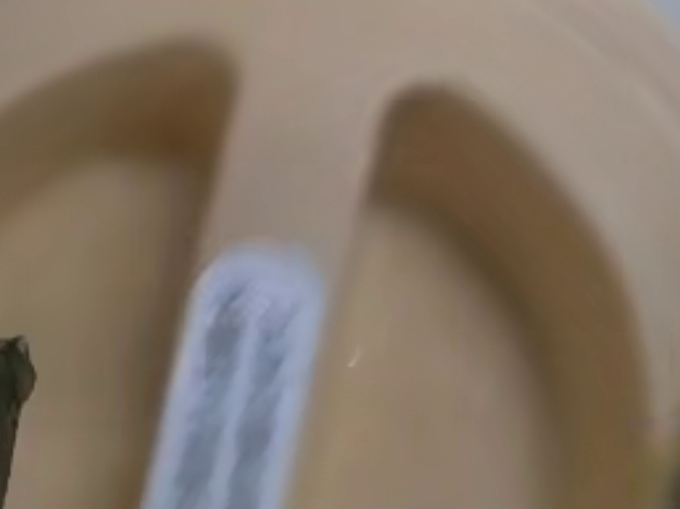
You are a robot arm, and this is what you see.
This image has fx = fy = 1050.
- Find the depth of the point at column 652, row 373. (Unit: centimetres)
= 9.9
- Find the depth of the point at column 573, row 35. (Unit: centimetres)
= 11.1
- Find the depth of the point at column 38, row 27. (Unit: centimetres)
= 10.5
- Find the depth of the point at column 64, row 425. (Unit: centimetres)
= 10.2
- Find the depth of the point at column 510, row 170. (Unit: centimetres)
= 10.4
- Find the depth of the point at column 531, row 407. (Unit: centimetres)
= 10.4
